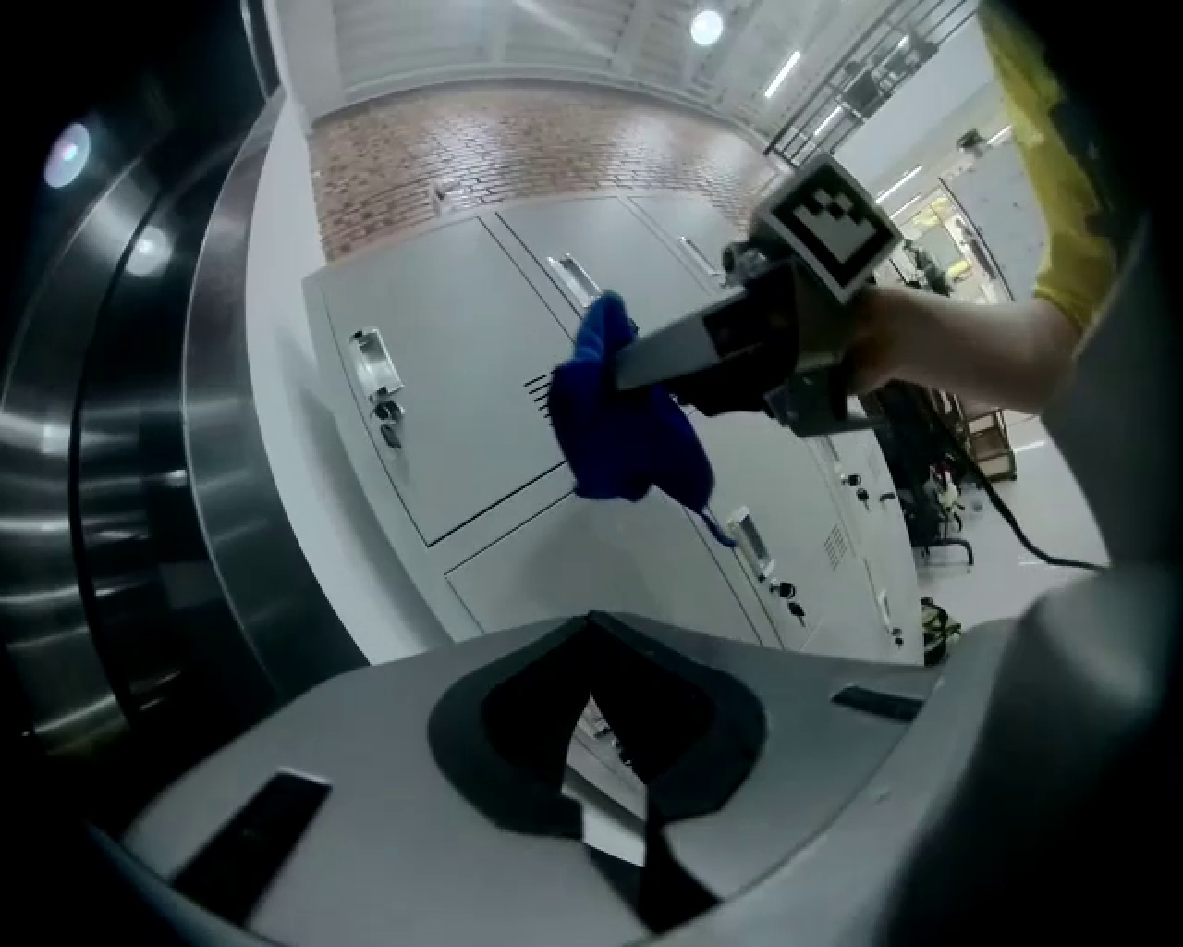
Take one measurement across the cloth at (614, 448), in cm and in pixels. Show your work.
Real size ≈ 8.7 cm
Edge pixels: (574, 470), (683, 412)
Apparent size = √((683 - 574)² + (470 - 412)²) = 123 px
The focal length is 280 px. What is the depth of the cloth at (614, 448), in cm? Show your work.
Distance from the camera = focal length · real size / apparent size = 280 · 8.7 / 123 = 19.8 cm
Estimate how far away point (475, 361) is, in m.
0.29
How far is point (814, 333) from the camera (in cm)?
10.9
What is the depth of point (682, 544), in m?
0.32
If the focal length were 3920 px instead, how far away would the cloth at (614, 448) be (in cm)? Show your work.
Distance from the camera = focal length · real size / apparent size = 3920 · 8.7 / 123 = 277.3 cm
